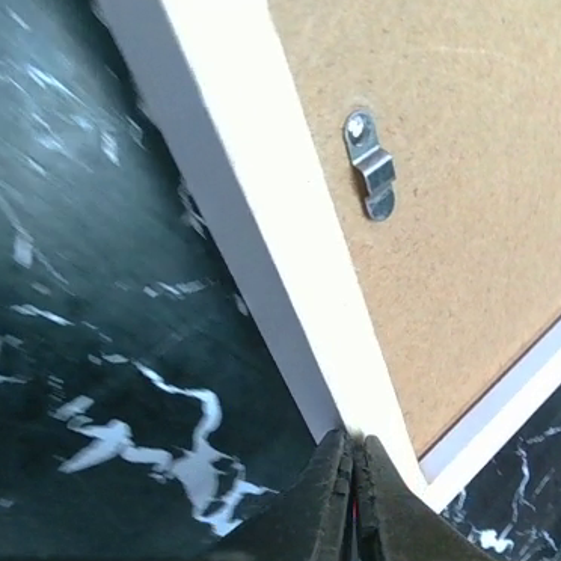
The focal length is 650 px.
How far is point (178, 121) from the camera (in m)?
0.103
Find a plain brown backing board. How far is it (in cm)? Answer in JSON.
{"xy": [558, 104], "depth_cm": 17.7}
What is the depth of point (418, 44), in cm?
13.5
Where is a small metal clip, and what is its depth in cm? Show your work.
Location: (371, 160)
Opposite edges: (355, 110), (388, 215)
Size in pixels = sqrt((388 - 355)^2 + (215 - 110)^2) = 110 px
Actual size: about 2.4 cm
Distance = focal length * actual size / size in pixels = 650 * 2.4 / 110 = 14.2 cm
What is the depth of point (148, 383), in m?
0.128
